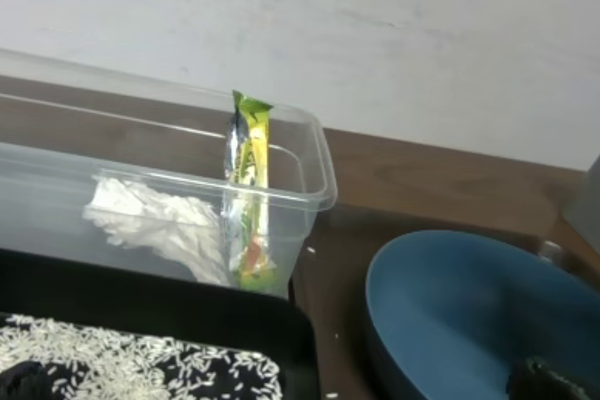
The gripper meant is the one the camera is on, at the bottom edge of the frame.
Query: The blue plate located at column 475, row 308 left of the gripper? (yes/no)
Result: No.
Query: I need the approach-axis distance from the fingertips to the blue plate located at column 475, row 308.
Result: 23.8 centimeters.
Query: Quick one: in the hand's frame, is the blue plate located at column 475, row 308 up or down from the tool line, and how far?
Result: Down by 16.3 centimeters.
